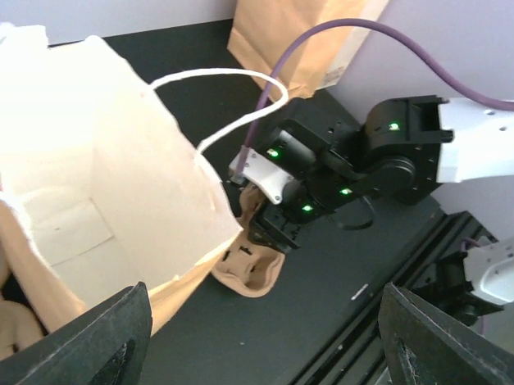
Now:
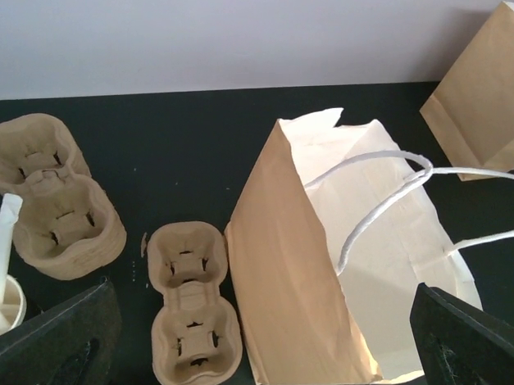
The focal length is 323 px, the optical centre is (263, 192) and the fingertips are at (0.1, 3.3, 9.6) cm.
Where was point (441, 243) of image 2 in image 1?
[190, 152]
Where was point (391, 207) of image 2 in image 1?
[140, 133]
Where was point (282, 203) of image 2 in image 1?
out of view
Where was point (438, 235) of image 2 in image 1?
[186, 145]
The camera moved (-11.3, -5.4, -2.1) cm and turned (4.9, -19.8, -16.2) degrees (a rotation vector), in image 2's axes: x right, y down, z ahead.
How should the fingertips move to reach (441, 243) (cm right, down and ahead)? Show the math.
Same point in image 1: (190, 152)
Lens distortion: small
With the camera's turn undone = (190, 152) rotated by (-4.9, 19.8, 16.2) degrees = (312, 177)
Shift in x = 312 − 441 = -129 px
Pixels from centre = 312 − 263 = 49 px
Depth = (focal length × move right − pixels from centre × move ahead) ÷ shift = (323 × (-11.3) − 49 × (-2.1)) ÷ (-129) = (-3649.9 − (-102.9)) ÷ (-129) = -3547 ÷ (-129) = 27.5 cm
Right of the camera ≈ 15.4 cm
Down from the camera ≈ 4.4 cm
From the fingertips = (right, down, depth) − fingertips = (15.4, 4.4, 27.5) − (0.1, 3.3, 9.6) = (15.3, 1.1, 17.9) cm
Is that point where the fingertips would close? no
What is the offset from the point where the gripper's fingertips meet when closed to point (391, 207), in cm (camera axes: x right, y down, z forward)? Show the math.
Same point in image 1: (140, 133)
Lens distortion: small
With the camera's turn undone = (140, 133) rotated by (-4.9, 19.8, 16.2) degrees = (272, 149)
Shift in x = 272 − 391 = -119 px
Pixels from centre = 272 − 263 = 9 px
Depth = (focal length × move right − pixels from centre × move ahead) ÷ shift = (323 × (-11.3) − 9 × (-2.1)) ÷ (-119) = (-3649.9 − (-18.9)) ÷ (-119) = -3631 ÷ (-119) = 30.5 cm
Right of the camera = (x − centre x) × depth ÷ focal length = (391 − 263) × 30.5 ÷ 323 = 12.1 cm
Down from the camera = (y − centre y) × depth ÷ focal length = (207 − 192) × 30.5 ÷ 323 = 1.4 cm
From the fingertips = (right, down, depth) − fingertips = (12.1, 1.4, 30.5) − (0.1, 3.3, 9.6) = (12.0, -1.9, 20.9) cm
Is that point where the fingertips would close? no
